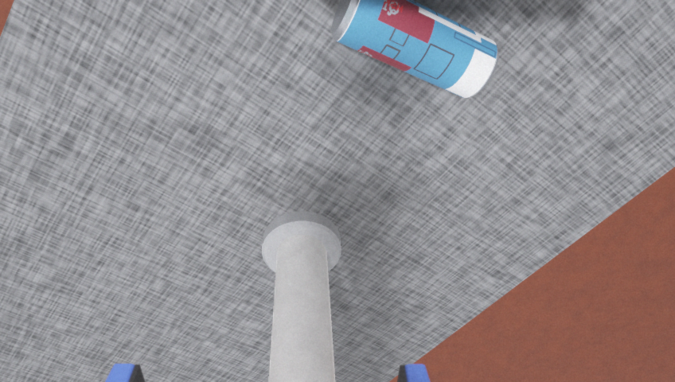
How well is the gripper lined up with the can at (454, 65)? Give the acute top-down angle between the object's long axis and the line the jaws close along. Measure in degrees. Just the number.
23
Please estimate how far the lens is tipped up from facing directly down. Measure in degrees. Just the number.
36
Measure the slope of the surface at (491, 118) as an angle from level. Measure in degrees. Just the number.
0
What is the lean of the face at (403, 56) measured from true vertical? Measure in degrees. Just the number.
66
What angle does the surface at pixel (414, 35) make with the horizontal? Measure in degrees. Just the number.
18
